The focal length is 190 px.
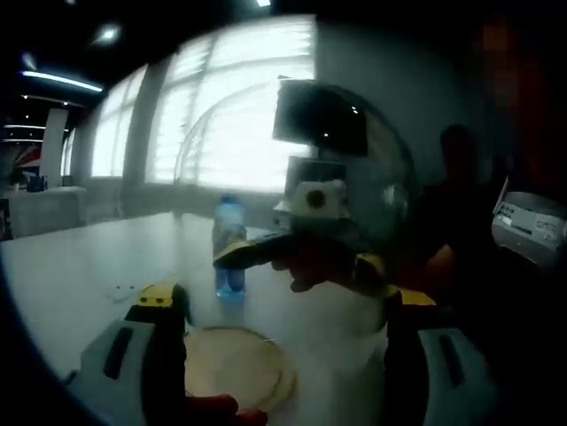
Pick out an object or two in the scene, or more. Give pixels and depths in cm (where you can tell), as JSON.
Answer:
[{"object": "table", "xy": [81, 274]}, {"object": "bottle", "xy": [230, 219], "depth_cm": 31.5}, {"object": "cover", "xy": [381, 160]}]

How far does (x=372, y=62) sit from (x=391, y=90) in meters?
0.298

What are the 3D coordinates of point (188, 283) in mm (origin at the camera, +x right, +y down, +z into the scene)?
(-244, 181, 380)

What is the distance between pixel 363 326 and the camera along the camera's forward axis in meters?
0.272

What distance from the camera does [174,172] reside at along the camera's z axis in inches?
60.98

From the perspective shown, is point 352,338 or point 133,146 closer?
point 352,338

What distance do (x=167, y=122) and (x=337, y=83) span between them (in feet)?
5.562

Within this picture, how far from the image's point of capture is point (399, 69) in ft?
3.179

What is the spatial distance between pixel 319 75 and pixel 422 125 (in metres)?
0.848

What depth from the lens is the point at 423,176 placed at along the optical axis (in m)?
1.004

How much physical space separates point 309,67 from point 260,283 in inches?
59.85

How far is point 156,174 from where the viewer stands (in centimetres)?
162.1

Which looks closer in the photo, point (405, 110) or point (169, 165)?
point (405, 110)

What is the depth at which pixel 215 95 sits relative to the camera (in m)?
1.388

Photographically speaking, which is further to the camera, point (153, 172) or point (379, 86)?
point (153, 172)

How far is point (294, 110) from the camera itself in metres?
0.897

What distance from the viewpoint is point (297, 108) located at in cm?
89.7

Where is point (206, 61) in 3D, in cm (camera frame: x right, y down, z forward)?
(-86.1, -153.1, 137.0)
